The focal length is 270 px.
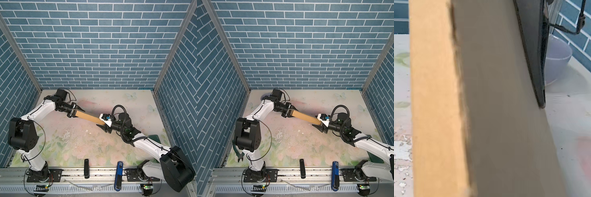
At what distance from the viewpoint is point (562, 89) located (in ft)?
1.939

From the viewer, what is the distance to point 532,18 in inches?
7.51

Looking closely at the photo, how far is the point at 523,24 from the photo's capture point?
191 mm

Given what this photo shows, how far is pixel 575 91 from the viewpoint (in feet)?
1.948
